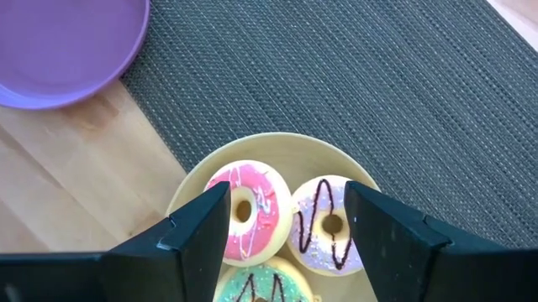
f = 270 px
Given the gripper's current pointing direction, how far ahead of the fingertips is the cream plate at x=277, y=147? 135 mm.
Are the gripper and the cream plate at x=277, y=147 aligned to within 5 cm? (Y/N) Y.
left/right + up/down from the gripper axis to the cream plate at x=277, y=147 Left: 2 mm, down: 27 mm.
